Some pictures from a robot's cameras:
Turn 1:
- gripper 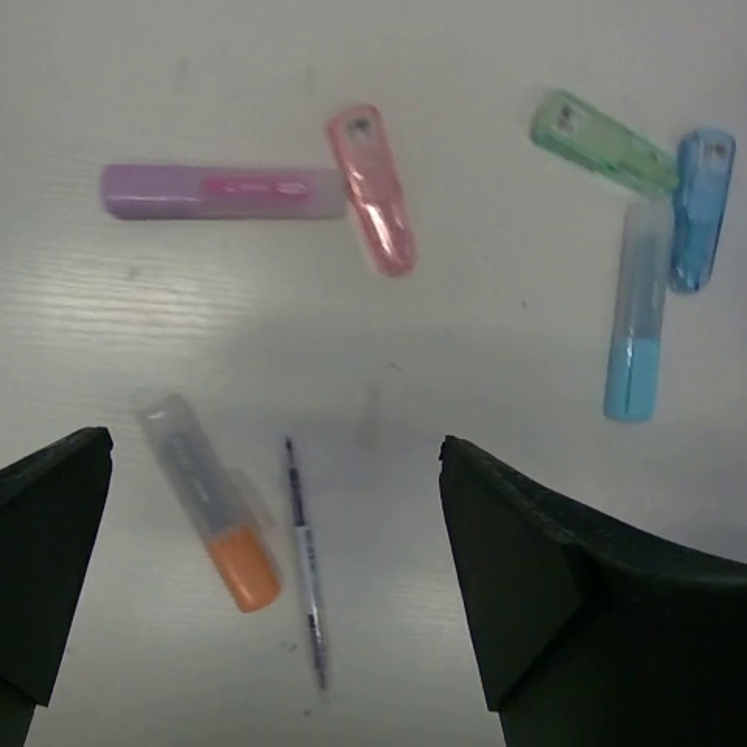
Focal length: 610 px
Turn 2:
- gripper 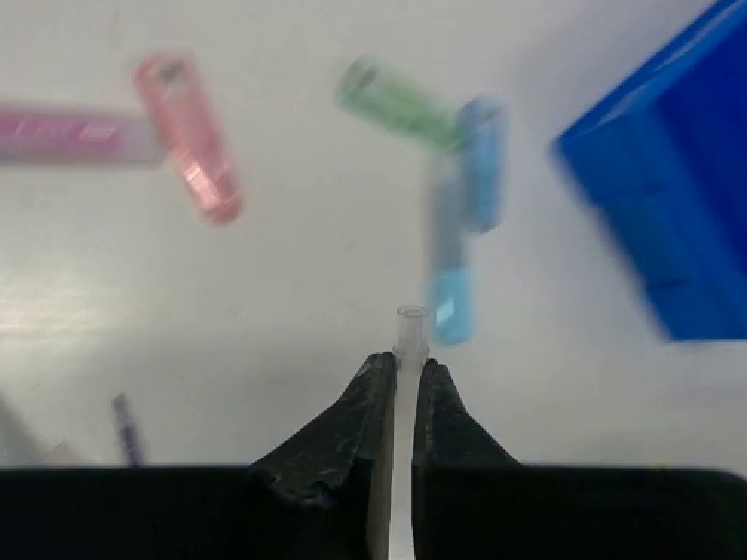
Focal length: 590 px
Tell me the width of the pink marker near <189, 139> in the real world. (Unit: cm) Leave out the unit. 2.9
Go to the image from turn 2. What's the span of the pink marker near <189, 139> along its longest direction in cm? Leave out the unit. 8.7
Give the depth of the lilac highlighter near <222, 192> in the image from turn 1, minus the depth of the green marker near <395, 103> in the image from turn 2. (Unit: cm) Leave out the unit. -5.3
